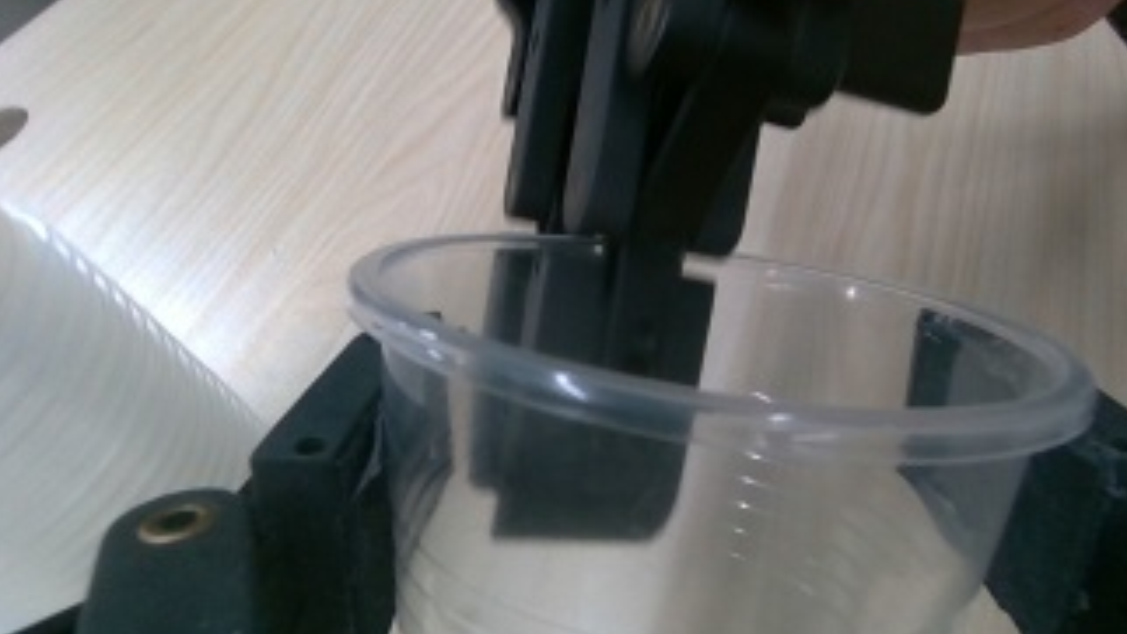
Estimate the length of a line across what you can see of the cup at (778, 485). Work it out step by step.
Actual size ~ 5.7 cm
Edge pixels: (393, 485), (1016, 485)
Size in pixels = 1016 - 393 = 623 px
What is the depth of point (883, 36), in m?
0.09
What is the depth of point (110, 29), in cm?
43.9
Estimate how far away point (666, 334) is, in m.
0.10
